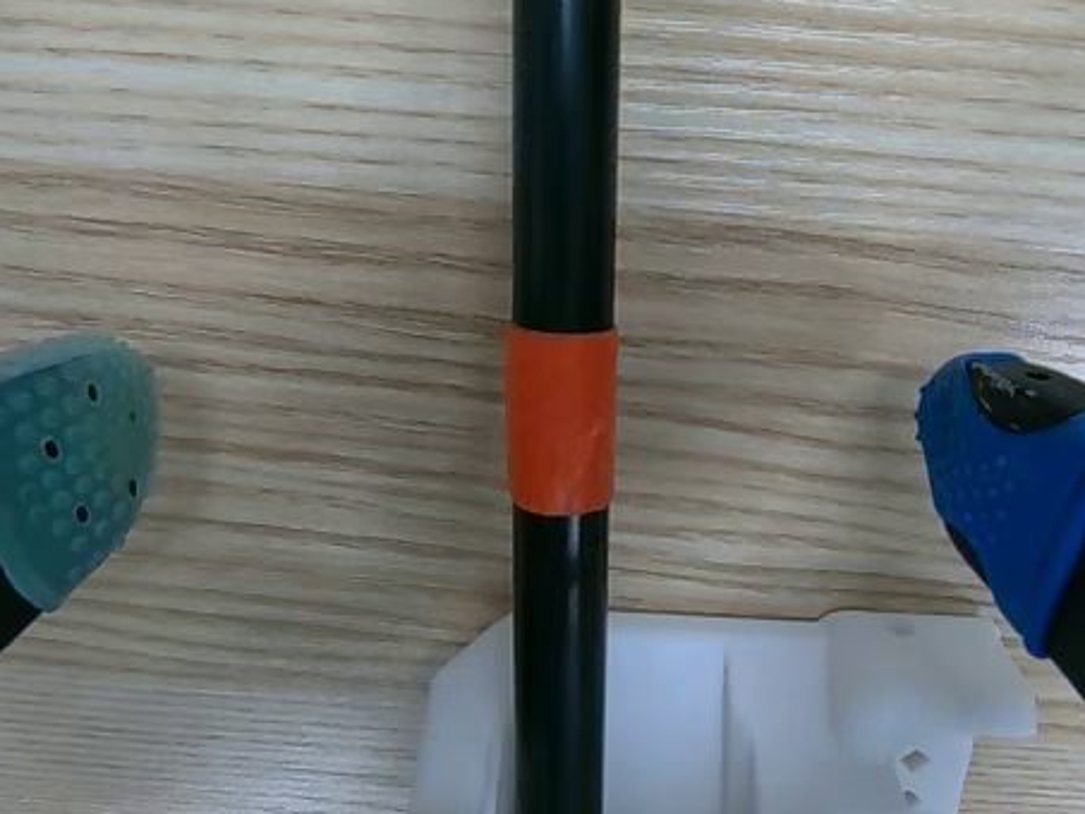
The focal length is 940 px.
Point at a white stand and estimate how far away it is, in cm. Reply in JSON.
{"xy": [801, 745], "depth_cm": 12.0}
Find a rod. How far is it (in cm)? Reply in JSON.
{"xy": [566, 144], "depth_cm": 8.5}
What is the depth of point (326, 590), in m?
0.15
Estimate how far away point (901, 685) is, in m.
0.13
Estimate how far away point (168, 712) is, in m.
0.15
